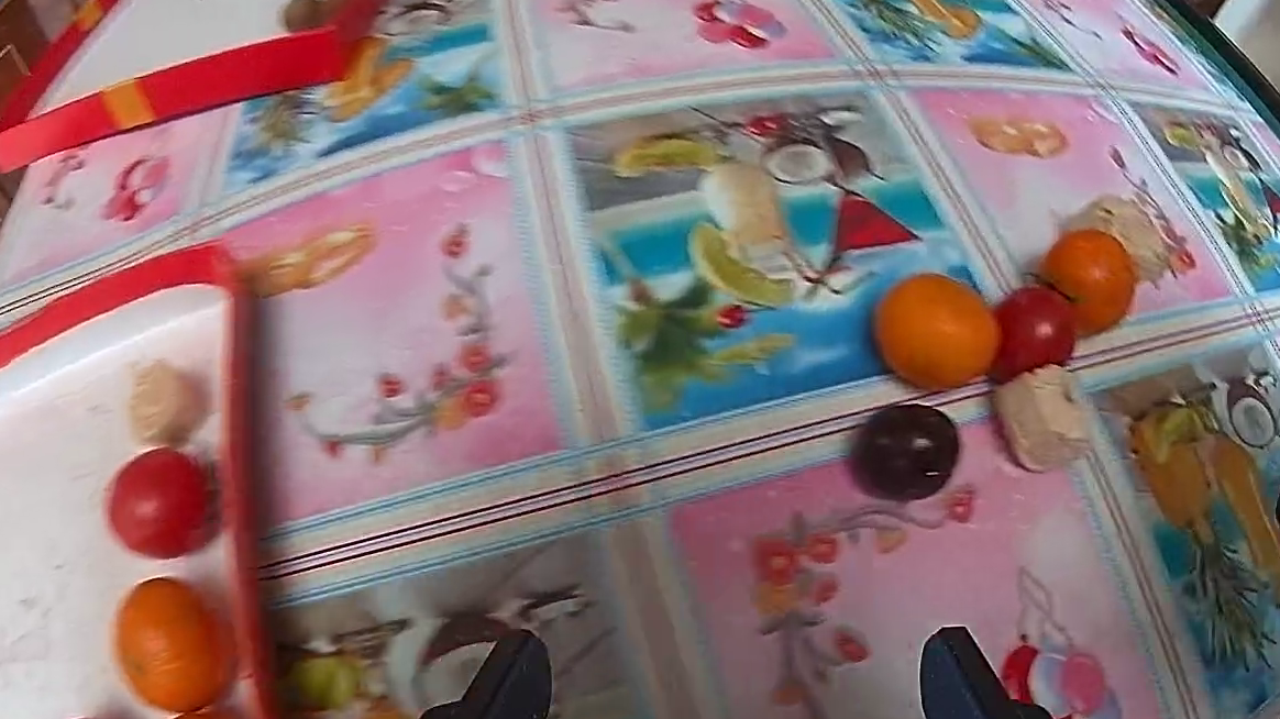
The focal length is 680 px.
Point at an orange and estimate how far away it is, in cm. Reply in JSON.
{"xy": [935, 328], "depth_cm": 17.5}
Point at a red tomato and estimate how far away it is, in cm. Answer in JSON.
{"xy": [160, 497], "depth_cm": 13.1}
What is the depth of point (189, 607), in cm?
12.4
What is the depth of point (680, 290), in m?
0.202
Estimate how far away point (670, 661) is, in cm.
16.1
